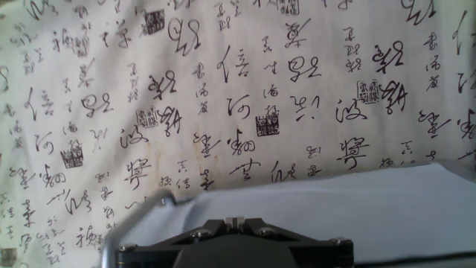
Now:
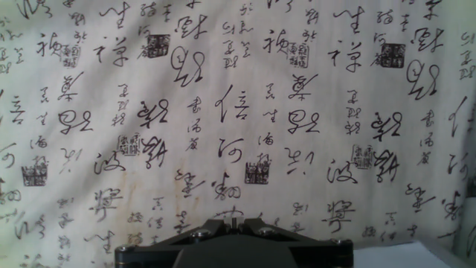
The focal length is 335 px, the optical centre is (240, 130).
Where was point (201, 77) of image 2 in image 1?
[199, 44]
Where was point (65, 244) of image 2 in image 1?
[110, 214]
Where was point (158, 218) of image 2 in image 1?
[184, 179]
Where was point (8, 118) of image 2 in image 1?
[41, 111]
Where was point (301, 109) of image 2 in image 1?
[299, 56]
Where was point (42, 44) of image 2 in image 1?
[56, 41]
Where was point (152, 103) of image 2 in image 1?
[159, 76]
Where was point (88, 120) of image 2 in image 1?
[107, 101]
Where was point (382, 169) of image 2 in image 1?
[390, 100]
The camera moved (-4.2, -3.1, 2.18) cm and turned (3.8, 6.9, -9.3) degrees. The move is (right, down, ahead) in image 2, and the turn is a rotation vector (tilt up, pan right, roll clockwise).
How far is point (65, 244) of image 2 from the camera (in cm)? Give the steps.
In image 1: (110, 214)
Lens distortion: small
With the camera's turn undone = (110, 214) rotated by (-3.8, -6.9, 9.3) degrees = (43, 216)
Parallax in y = 216 - 244 = -28 px
Pixels from centre = 216 - 130 = 86 px
Depth = (focal length · move down - pixels from centre · move ahead) / parallax = (335 · (-3.1) - 86 · 2.18) / (-28) = (-1038.5 - 187.48) / (-28) = -1225.98 / (-28) = 43.8 cm
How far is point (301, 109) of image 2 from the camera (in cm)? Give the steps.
In image 1: (299, 56)
Lens distortion: small
With the camera's turn undone = (299, 56) rotated by (-3.8, -6.9, 9.3) degrees = (267, 87)
Parallax in x = 267 - 301 = -34 px
Pixels from centre = 267 - 240 = 27 px
Depth = (focal length · move right - pixels from centre · move ahead) / parallax = (335 · (-4.2) - 27 · 2.18) / (-34) = (-1407 - 58.86) / (-34) = -1465.86 / (-34) = 43.1 cm
